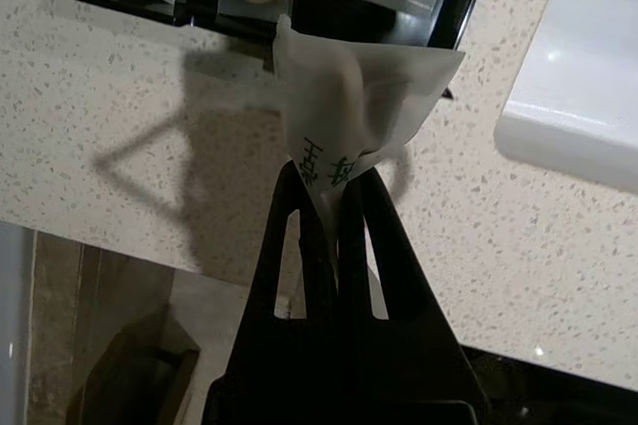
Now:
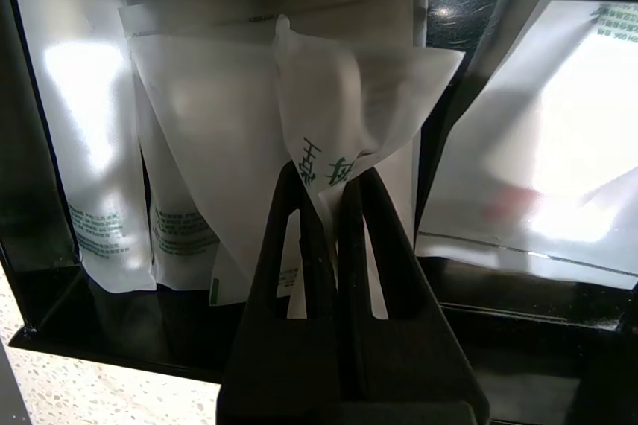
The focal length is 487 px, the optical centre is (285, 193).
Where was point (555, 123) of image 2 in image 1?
out of view
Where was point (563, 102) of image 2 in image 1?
out of view
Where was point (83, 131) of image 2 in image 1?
out of view
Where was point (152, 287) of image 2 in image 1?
out of view
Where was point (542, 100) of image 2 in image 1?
out of view
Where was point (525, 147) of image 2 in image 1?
out of view
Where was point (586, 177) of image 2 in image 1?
out of view
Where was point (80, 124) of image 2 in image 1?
out of view
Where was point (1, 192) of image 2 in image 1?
out of view
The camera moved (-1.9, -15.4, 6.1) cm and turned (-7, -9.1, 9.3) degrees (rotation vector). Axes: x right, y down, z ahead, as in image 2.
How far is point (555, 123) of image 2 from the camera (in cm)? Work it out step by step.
In image 1: out of view, so can't triangulate
Depth by eye ≈ 12.2 cm
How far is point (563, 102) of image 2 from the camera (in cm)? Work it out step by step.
In image 1: out of view, so can't triangulate
Depth by eye ≈ 11.9 cm
